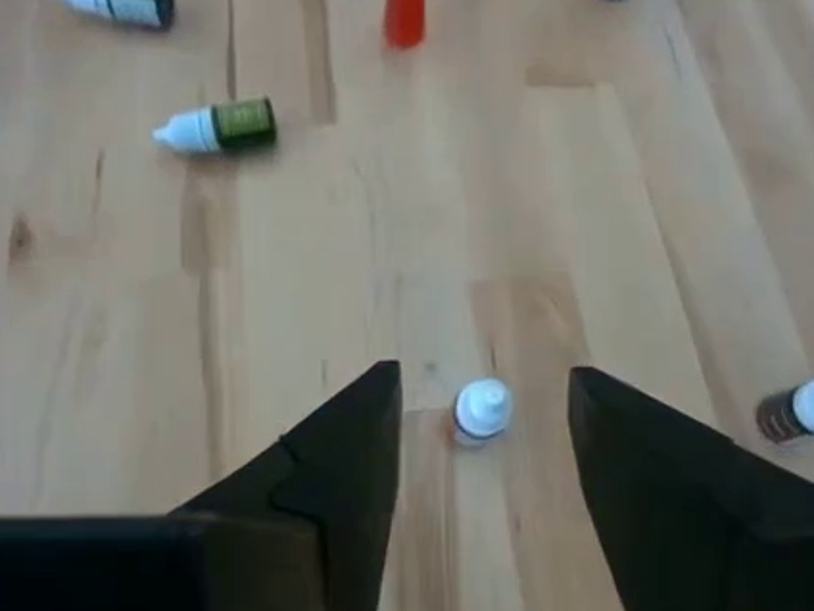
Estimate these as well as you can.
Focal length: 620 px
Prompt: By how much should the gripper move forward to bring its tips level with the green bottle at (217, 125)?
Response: 15.6 cm in the pointing direction.

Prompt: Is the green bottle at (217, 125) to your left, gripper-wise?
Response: Yep.

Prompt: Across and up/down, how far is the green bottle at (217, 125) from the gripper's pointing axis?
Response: It's 9.5 cm left and 2.9 cm up.

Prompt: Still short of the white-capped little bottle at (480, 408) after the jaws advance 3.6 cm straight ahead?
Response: Yep.

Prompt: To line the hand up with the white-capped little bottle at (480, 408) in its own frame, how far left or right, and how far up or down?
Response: Go 0.6 cm right and 5.0 cm down.

